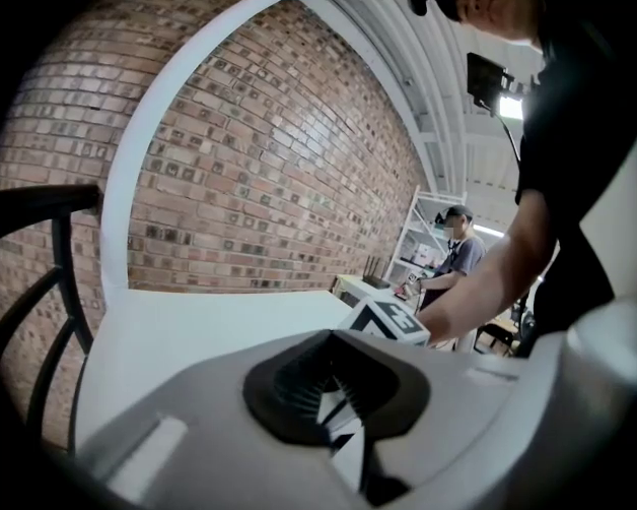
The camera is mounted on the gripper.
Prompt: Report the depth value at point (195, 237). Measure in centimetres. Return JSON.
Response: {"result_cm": 52.4}

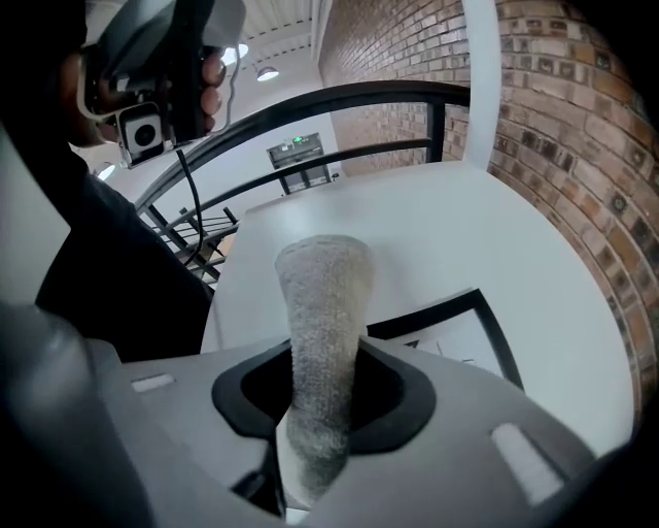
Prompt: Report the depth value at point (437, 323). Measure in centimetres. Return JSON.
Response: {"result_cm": 11.7}

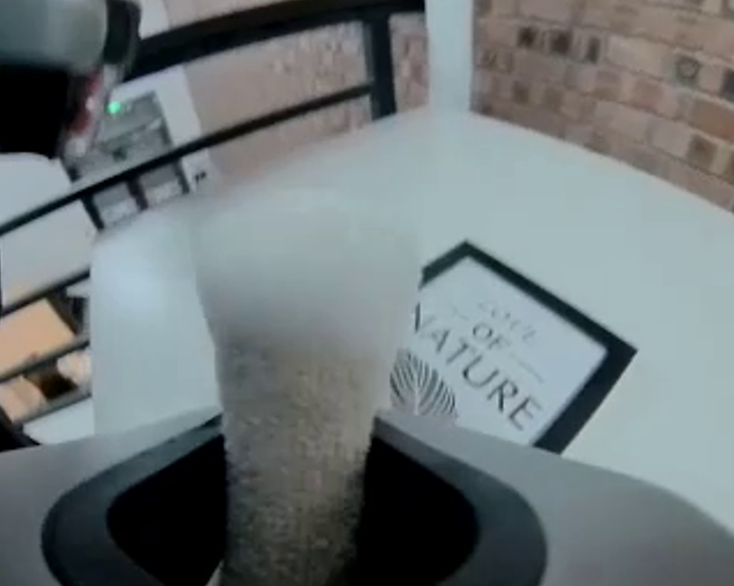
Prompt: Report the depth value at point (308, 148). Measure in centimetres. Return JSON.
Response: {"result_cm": 47.6}

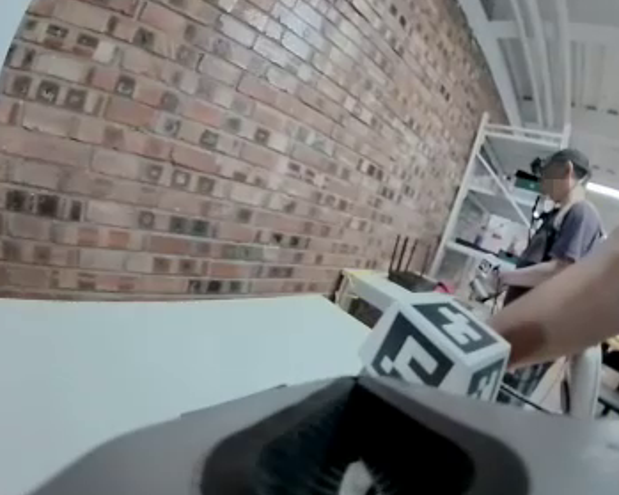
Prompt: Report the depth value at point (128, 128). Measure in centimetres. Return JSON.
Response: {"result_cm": 54.5}

